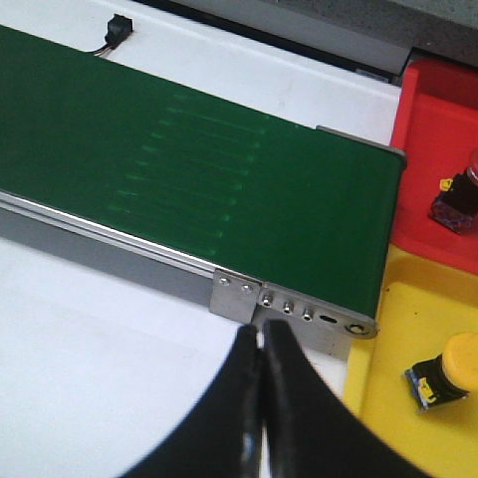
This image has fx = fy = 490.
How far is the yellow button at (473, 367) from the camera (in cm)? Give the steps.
Real size ≈ 3.5 cm
Edge pixels: (473, 333), (473, 391)
Size in pixels = 391 − 333 = 58 px
Depth = focal length × real size ÷ size in pixels = 490 × 3.5 ÷ 58 = 29.6 cm
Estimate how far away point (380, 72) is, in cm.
55.3
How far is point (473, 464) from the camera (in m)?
0.339
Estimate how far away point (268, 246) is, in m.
0.336
